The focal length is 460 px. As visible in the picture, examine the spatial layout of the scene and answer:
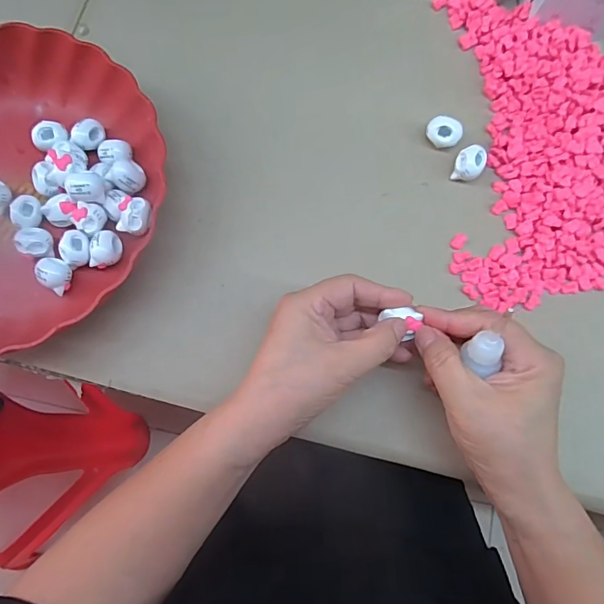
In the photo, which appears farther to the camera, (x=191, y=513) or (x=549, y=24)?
(x=549, y=24)

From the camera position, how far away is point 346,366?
0.26 meters

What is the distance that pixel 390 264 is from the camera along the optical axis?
35.0 centimetres

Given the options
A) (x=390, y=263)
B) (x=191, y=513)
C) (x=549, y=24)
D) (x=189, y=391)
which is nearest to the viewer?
(x=191, y=513)

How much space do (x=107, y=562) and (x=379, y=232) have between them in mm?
283

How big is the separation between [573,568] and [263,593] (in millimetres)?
174

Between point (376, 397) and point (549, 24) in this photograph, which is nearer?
point (376, 397)

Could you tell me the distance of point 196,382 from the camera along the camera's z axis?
1.005 feet

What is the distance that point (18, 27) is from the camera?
330 millimetres

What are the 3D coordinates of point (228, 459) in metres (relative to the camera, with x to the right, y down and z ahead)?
(-0.043, 0.091, 0.260)

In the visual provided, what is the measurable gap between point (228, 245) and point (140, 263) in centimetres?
6.6

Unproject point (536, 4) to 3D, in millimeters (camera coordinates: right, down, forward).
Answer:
(184, -235, 388)

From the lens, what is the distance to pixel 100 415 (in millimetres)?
838

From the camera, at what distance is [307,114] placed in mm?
380

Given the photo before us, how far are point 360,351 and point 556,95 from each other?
26.1 cm

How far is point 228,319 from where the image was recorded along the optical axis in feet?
1.05

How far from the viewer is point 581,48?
375mm

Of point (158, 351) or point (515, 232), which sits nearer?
point (158, 351)

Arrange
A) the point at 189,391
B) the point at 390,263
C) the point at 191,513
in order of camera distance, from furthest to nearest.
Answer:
the point at 390,263 → the point at 189,391 → the point at 191,513

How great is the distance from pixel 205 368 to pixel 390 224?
0.575 ft

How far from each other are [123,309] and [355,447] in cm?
18.9

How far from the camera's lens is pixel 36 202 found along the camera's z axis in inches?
12.84

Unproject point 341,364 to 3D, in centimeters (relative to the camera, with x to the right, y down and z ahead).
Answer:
(2.1, 3.6, 25.9)
